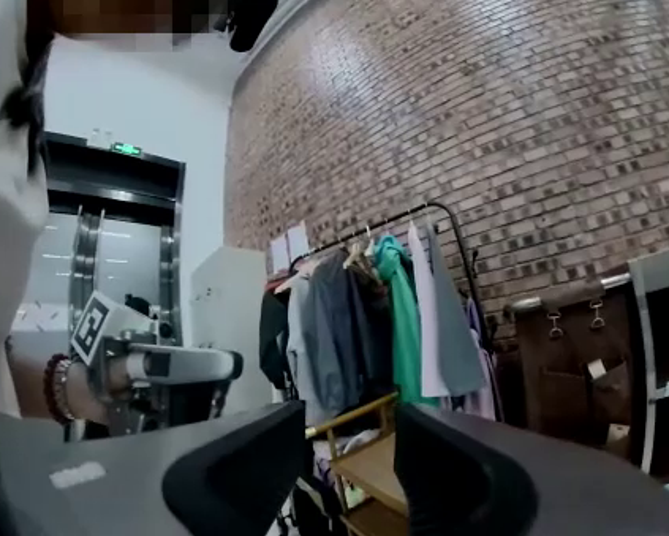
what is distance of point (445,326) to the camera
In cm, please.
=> 62.7 cm
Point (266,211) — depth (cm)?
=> 220.6 cm
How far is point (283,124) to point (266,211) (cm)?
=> 89.7 cm
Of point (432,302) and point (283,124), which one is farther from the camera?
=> Point (283,124)
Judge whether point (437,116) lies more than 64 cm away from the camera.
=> Yes
